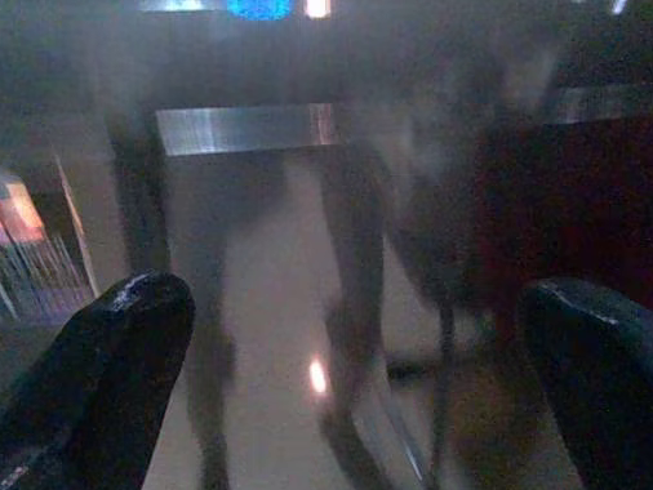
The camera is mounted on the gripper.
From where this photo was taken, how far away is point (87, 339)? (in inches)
2.8 in
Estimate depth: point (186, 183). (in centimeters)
19.5 cm
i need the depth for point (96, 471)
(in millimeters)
64 mm
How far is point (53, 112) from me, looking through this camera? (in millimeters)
169 mm
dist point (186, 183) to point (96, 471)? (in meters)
0.143 m
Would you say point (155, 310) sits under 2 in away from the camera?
no
